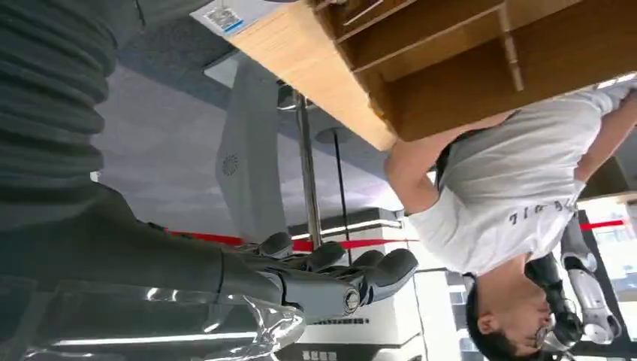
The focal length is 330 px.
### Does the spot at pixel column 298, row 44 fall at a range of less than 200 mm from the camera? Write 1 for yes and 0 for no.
0

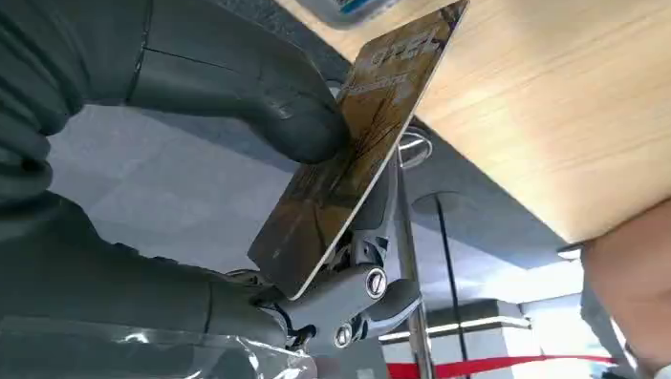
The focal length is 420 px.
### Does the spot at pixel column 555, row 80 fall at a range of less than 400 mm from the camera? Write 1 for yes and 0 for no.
1

